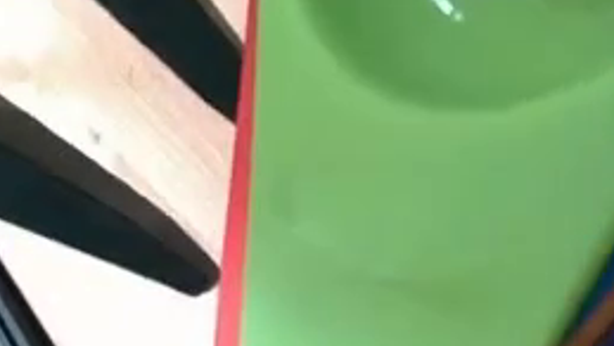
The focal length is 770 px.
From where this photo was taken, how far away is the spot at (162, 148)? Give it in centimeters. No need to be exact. Maybe 23 centimeters.
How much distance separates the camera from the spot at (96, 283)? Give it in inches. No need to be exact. It's roughly 10 inches from the lens.
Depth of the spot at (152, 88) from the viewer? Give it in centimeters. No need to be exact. Depth: 23 centimeters.
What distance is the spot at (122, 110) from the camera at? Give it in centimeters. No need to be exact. Around 25 centimeters.
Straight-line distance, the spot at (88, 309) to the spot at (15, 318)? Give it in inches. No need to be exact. Best guess: 3 inches.
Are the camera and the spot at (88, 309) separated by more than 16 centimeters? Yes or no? Yes.
